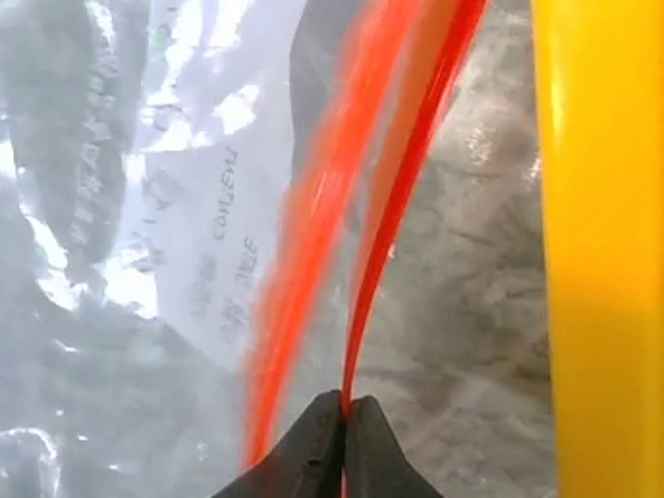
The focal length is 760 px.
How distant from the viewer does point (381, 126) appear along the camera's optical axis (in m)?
0.152

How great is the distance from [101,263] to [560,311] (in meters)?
0.156

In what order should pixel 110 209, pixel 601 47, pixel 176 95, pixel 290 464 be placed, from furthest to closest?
pixel 110 209 > pixel 176 95 > pixel 290 464 > pixel 601 47

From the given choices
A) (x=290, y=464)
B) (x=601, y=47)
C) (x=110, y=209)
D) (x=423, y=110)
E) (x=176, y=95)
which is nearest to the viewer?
(x=601, y=47)

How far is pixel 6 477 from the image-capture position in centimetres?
28.2

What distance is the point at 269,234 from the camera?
175mm

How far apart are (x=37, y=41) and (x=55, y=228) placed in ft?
0.164

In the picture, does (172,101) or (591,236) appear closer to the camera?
(591,236)

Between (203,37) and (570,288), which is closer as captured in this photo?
(570,288)

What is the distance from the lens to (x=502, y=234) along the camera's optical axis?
0.146 meters

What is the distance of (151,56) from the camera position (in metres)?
0.174

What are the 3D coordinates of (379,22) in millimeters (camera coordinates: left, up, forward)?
(-9, 42, 145)

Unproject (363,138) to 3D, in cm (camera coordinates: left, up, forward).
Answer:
(-0.7, 2.2, 15.5)

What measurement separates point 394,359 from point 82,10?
0.347 feet

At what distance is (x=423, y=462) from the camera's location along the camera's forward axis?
0.177 metres

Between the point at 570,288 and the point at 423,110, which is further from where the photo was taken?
the point at 423,110

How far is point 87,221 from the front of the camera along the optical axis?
0.671 feet

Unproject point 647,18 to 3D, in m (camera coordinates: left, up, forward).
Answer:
(-0.027, 0.020, 0.065)

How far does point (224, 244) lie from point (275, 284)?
1.6 cm

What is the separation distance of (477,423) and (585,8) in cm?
11.6

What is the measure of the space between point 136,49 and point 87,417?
12.2cm

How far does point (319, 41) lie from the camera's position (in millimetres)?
152

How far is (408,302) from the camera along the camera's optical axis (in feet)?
0.536
